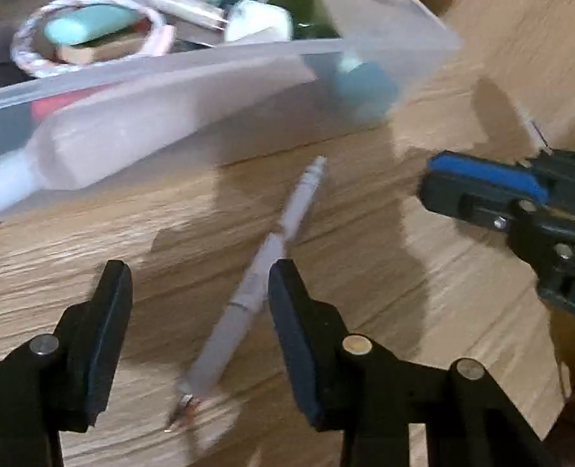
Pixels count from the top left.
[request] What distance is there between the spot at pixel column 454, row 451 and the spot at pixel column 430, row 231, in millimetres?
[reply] 166
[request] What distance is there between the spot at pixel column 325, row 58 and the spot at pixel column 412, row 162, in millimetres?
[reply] 120
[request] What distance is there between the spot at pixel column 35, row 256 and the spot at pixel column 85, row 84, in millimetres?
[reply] 82
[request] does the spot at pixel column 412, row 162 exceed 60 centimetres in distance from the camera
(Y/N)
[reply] N
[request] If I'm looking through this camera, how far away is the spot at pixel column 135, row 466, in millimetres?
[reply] 116
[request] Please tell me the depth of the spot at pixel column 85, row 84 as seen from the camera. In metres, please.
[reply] 0.089
